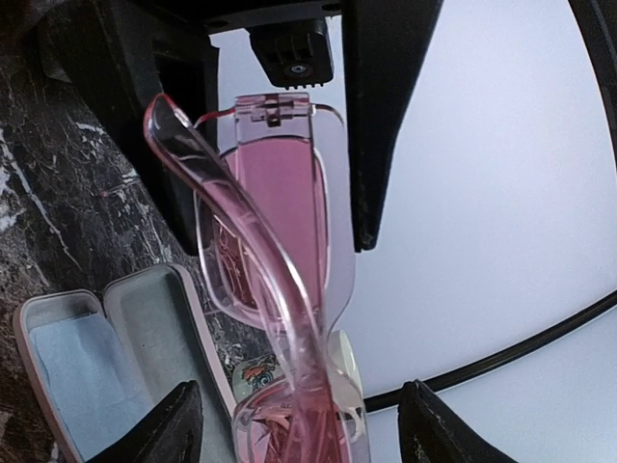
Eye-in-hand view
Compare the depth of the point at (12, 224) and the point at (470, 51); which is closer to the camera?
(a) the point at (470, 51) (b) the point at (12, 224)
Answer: b
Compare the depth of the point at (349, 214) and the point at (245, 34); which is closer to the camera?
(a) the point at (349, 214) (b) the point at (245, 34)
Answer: a
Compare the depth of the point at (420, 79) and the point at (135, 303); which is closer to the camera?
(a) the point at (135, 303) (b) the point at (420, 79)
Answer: a
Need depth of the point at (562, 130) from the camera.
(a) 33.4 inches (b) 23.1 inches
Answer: b
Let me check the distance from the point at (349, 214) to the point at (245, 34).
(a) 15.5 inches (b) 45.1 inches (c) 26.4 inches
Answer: c
